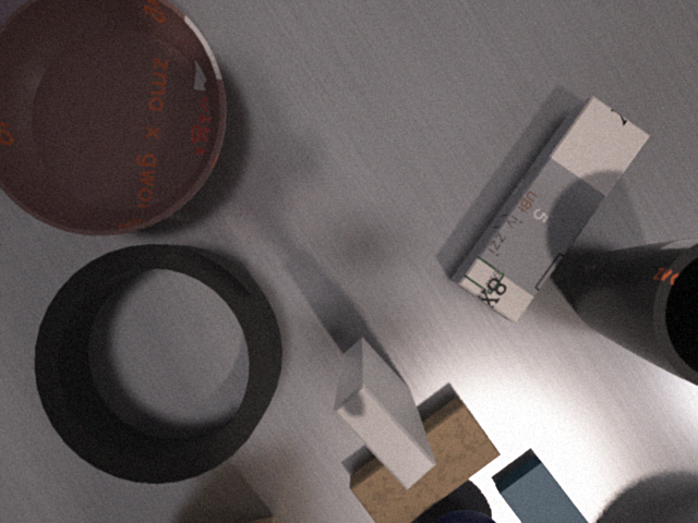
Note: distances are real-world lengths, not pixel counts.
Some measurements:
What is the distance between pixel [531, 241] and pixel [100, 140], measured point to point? 18 centimeters
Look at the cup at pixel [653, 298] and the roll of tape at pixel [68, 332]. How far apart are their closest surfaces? 13 centimeters
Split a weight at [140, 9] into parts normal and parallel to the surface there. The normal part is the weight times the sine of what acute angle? 27°
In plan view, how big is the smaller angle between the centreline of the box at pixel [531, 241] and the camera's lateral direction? 55°
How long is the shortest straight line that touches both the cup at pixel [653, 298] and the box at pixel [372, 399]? 7 centimeters
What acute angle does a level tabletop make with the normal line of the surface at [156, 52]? 90°
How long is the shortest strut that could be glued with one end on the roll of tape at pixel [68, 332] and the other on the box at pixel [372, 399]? 3 centimeters
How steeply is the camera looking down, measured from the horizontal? 88°
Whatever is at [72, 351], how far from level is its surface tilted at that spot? 90°
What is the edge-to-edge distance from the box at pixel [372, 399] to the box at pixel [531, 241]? 4 centimeters
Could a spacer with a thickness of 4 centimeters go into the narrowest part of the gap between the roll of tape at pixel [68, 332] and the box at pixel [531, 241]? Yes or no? yes
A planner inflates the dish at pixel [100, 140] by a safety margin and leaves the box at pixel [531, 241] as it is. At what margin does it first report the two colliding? 11 centimeters
